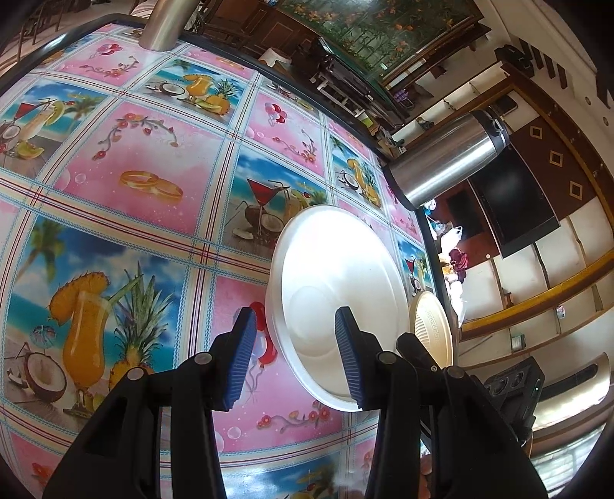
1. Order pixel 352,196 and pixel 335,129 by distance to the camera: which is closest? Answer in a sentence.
Looking at pixel 352,196 and pixel 335,129, the camera sits closer to pixel 352,196.
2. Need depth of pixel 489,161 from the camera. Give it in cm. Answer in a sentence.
The distance from the camera to pixel 489,161 comes out to 34.4 centimetres.
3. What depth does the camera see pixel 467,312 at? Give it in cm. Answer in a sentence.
The z-distance from the camera to pixel 467,312 is 172.7 centimetres.
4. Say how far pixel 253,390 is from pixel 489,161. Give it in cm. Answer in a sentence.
As the crow flies, pixel 253,390 to pixel 489,161 is 55.9 centimetres.
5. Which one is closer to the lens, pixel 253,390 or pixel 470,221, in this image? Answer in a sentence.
Comparing pixel 253,390 and pixel 470,221, the smaller distance from the camera belongs to pixel 253,390.
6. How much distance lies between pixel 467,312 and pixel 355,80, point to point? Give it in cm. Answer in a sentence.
Between pixel 467,312 and pixel 355,80, the distance is 219.9 centimetres.
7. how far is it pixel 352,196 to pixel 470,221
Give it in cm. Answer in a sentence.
The distance of pixel 352,196 from pixel 470,221 is about 228.2 centimetres.
